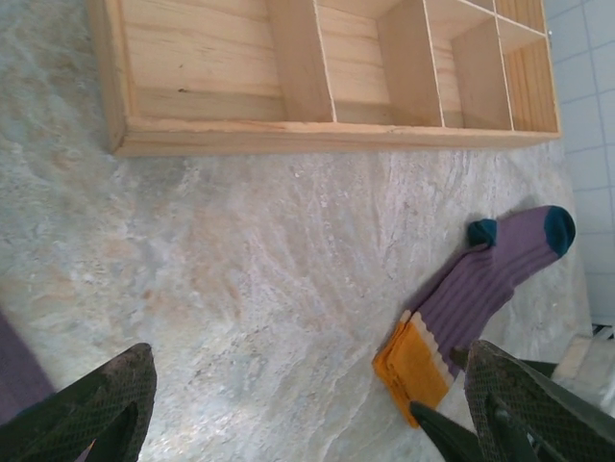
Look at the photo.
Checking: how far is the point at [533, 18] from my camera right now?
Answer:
Approximately 40.8 cm.
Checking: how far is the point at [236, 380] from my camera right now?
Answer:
Approximately 22.9 cm.
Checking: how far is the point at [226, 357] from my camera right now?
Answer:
Approximately 22.6 cm.
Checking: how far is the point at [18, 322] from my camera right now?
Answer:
Approximately 17.0 cm.
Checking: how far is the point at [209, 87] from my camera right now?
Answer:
Approximately 22.8 cm.
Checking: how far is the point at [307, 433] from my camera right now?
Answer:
Approximately 25.5 cm.
